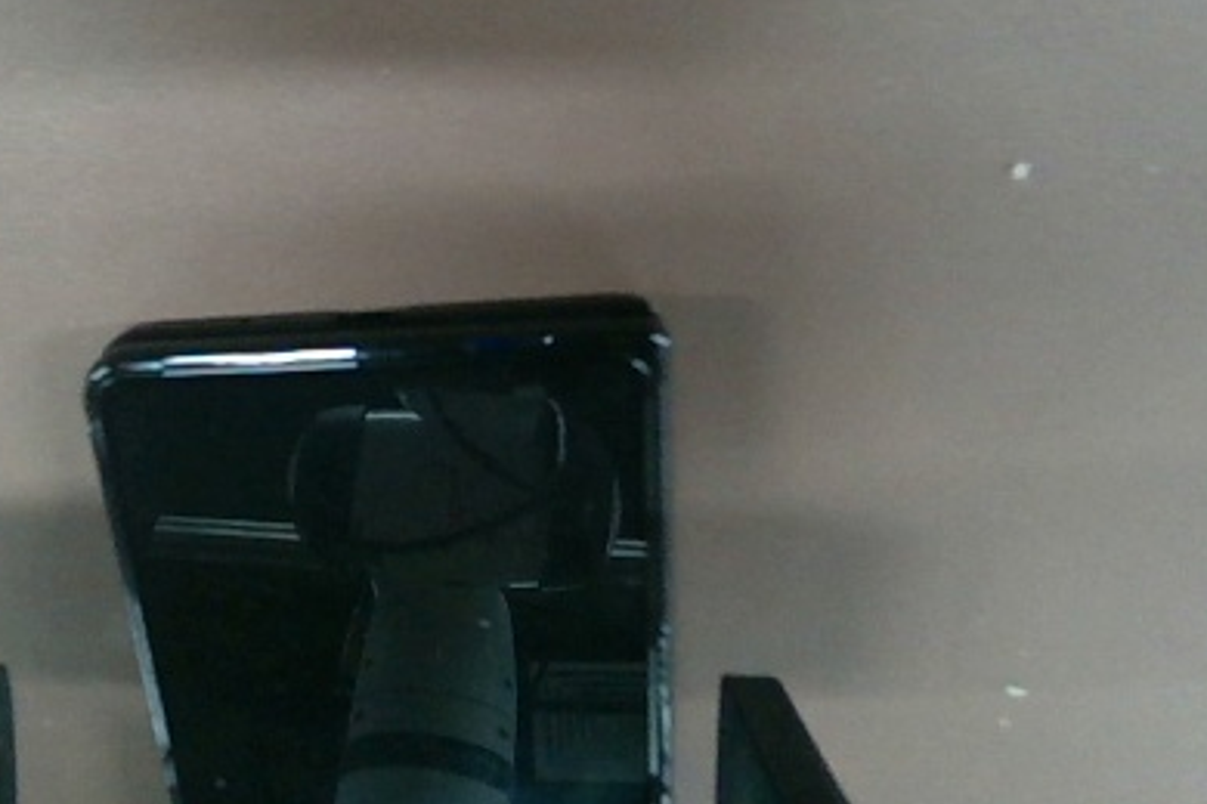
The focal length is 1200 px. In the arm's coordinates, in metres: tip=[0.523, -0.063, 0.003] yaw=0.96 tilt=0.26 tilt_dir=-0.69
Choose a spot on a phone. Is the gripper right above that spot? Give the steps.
Phone: pixel (397, 623)
Going straight down, the gripper lands at: (377, 703)
Gap right in the picture ≈ 0.004 m
Gap up in the picture ≈ 0.016 m
Picture right, in the arm's axes = (cos(yaw), sin(yaw)) = (cos(0.96), sin(0.96)) = (0.574, 0.819)
Picture up, in the arm's axes = (-sin(yaw), cos(yaw)) = (-0.819, 0.574)
Move = gap right * picture right + gap up * picture up = 0.004 * (0.574, 0.819) + 0.016 * (-0.819, 0.574) = (-0.011, 0.012) m
Target = tip + move = (0.523, -0.063) + (-0.011, 0.012) = (0.512, -0.051) m
Distance to move = sqrt((-0.011)^2 + 0.012^2) = 0.016 m
Lined up (within 0.02 m)? 0.016 < 0.02, so yes
